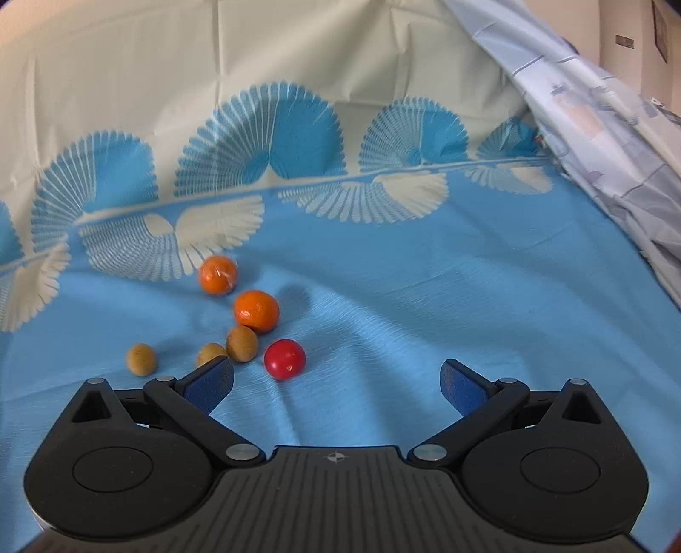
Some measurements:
Question: Which is the closer of the two, point x=364, y=150 or point x=340, y=359?
Answer: point x=340, y=359

Question: Point x=410, y=159 closer than 1.3 m to the lens?
Answer: yes

Question: How far away does point x=227, y=175 sit from the point where this was shot?
Answer: 0.397 m

Question: What distance separates point x=319, y=332 from the camera?
Answer: 0.246 m

Question: Which is closer to where the photo was taken from, point x=410, y=126 or point x=525, y=314?
Answer: point x=525, y=314

Question: Taking depth into account, what's the distance between point x=525, y=314 and point x=410, y=126?
Answer: 0.411 m

